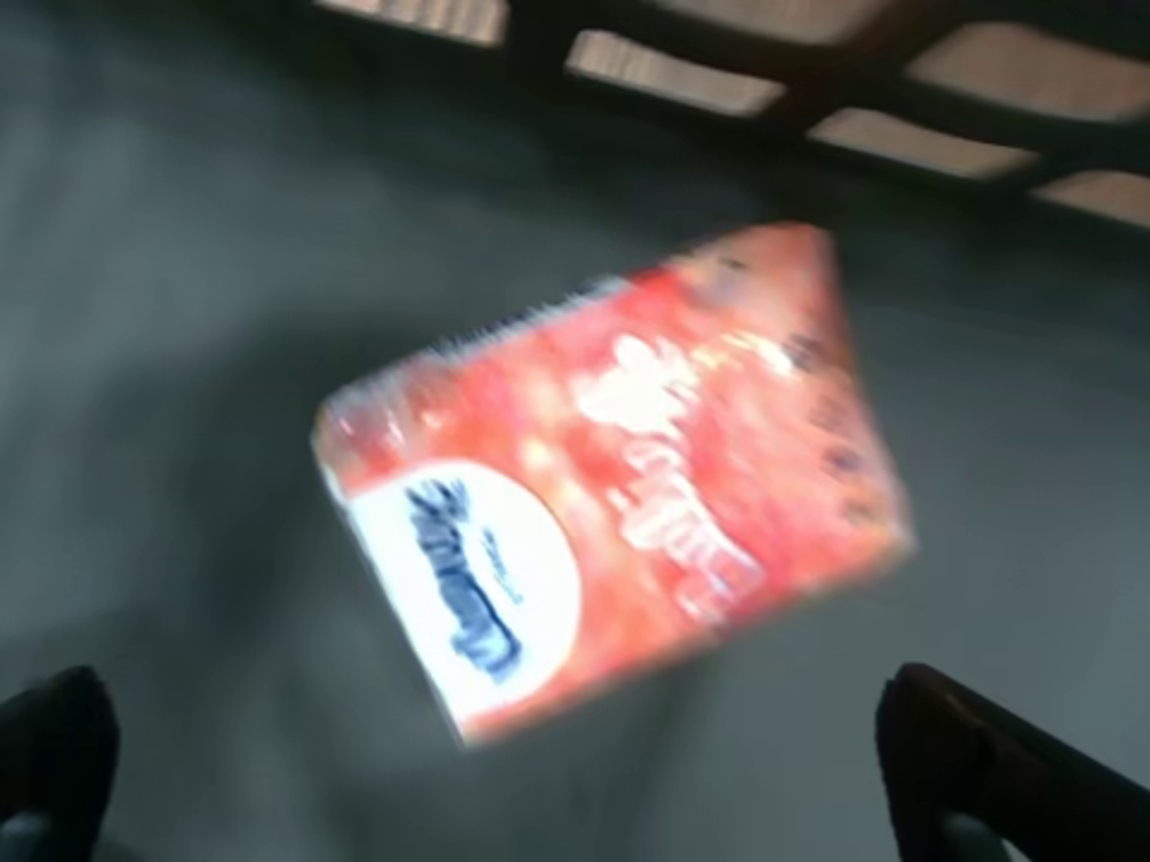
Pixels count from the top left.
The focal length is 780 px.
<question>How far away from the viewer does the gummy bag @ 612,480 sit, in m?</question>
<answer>0.109 m</answer>
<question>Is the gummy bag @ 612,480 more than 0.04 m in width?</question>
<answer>Yep</answer>
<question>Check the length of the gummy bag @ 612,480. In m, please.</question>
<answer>0.074 m</answer>
